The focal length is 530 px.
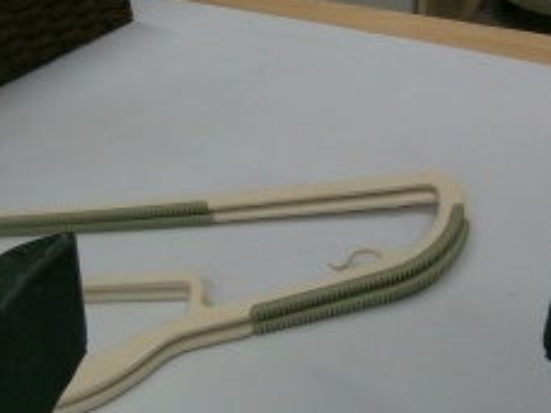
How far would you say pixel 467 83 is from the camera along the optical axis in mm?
376

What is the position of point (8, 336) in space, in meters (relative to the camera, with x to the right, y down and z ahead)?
(-0.037, 0.018, 0.072)

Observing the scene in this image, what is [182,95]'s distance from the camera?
405 mm

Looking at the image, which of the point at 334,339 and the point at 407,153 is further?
the point at 407,153

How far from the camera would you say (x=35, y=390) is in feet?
0.256

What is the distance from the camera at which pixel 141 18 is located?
1.756 feet

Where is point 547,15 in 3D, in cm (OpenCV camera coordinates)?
(89.3, -62.7, 175.0)

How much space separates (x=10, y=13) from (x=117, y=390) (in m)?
0.351

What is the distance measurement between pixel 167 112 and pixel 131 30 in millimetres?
172

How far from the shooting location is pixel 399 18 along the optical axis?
50.9 centimetres

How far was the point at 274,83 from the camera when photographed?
0.405 m

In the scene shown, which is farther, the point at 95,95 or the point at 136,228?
the point at 95,95

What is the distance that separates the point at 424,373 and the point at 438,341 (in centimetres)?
1.7

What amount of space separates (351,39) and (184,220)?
0.805 feet

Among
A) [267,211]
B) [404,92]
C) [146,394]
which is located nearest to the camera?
[146,394]

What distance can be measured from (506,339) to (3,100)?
407 mm

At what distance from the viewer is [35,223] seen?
0.300m

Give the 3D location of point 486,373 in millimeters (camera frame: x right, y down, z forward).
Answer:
(85, 67, 209)

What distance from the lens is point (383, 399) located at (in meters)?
0.204

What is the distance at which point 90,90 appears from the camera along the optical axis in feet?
1.397

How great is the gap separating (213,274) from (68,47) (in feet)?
1.065

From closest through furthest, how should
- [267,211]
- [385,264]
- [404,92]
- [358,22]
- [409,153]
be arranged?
[385,264]
[267,211]
[409,153]
[404,92]
[358,22]

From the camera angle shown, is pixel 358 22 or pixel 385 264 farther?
pixel 358 22
